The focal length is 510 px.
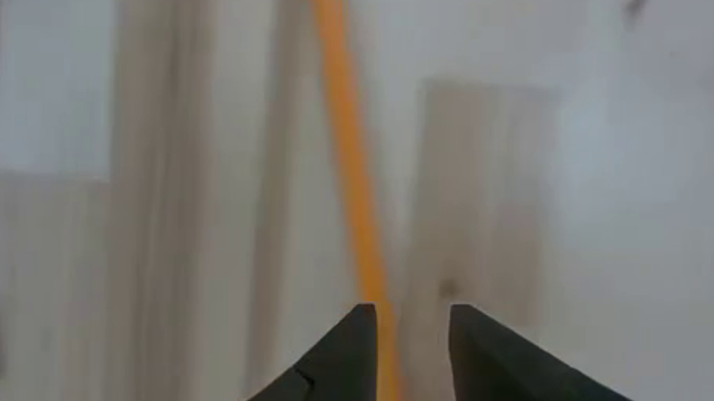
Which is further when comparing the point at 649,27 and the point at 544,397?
the point at 649,27

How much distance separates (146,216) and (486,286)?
100mm

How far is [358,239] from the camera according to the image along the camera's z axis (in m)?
0.14

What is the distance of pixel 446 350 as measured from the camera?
145mm

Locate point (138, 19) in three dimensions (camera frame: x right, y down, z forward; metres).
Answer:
(-0.060, -0.050, 0.144)

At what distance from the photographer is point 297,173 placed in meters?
0.14

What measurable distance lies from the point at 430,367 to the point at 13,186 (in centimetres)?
13.1

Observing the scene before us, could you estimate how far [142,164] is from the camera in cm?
14.6

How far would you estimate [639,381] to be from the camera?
5.68 inches

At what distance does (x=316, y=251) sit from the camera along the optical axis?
0.477 feet

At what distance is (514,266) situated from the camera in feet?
0.47

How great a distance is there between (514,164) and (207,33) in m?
0.09

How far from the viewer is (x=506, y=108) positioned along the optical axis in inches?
5.61

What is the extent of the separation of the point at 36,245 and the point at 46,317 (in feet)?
0.07

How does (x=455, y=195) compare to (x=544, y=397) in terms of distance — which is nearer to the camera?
(x=544, y=397)

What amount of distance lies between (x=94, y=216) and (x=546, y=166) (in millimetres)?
129

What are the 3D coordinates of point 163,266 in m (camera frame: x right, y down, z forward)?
(-0.056, 0.019, 0.147)

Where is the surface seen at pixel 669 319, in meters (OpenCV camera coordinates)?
(0.091, 0.035, 0.143)

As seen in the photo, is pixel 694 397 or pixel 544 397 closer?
pixel 544 397

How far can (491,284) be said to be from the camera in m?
0.14

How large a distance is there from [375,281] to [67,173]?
93mm
